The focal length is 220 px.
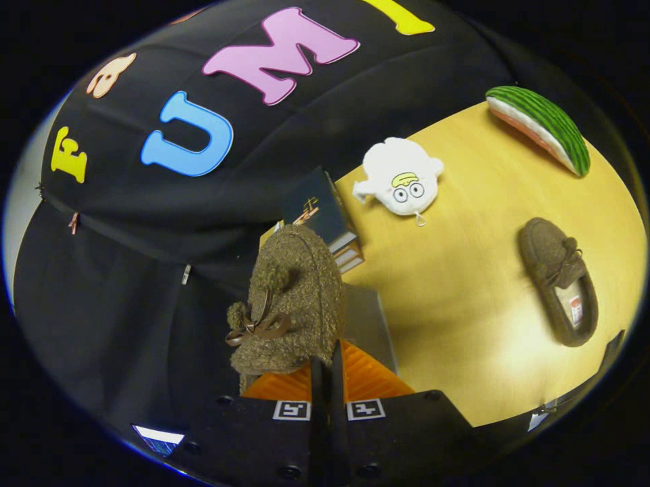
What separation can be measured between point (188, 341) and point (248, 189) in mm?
824

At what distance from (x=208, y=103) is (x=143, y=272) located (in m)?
0.902

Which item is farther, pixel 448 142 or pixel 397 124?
pixel 397 124

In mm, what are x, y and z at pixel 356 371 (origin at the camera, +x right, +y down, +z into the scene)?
(16, 75, 96)

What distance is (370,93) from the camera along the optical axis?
1.641 ft

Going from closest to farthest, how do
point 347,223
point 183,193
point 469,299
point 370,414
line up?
point 370,414 < point 469,299 < point 347,223 < point 183,193

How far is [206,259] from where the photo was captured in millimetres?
1038

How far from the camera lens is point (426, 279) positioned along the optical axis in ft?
1.251

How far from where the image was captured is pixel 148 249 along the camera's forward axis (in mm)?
862

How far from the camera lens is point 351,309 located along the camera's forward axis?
12.53 inches

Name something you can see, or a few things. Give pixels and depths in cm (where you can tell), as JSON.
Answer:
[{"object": "white plush toy", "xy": [402, 177], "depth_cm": 38.9}, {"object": "grey box", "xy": [370, 318], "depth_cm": 35.2}, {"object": "watermelon slice", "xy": [539, 127]}, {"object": "shoe", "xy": [289, 304]}]

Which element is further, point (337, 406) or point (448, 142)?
point (448, 142)

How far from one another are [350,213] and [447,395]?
541mm

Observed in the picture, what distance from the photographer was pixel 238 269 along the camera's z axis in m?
1.085

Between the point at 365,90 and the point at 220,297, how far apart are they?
3.969 feet

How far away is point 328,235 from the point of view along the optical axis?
0.435 m

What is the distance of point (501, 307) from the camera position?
0.843 ft

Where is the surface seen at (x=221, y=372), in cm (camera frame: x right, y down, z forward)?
(-49.7, 69.4, 80.1)
